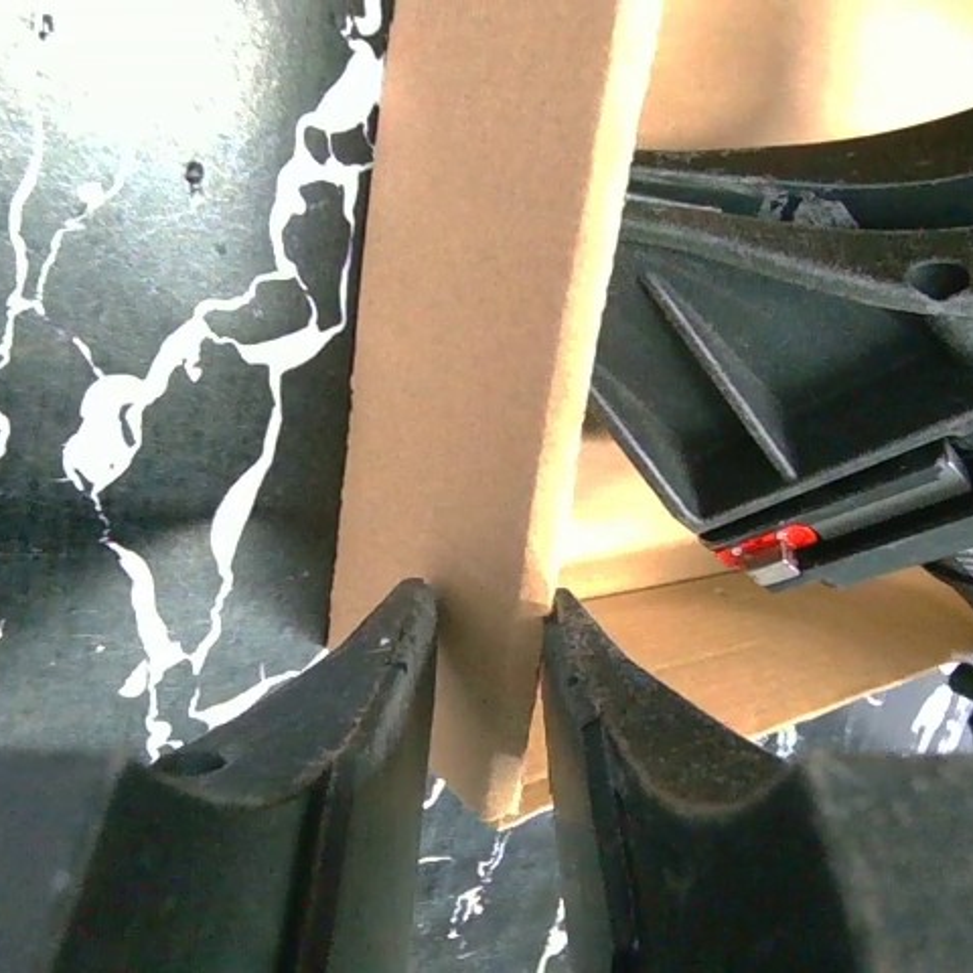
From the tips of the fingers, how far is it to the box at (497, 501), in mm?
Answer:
~25 mm
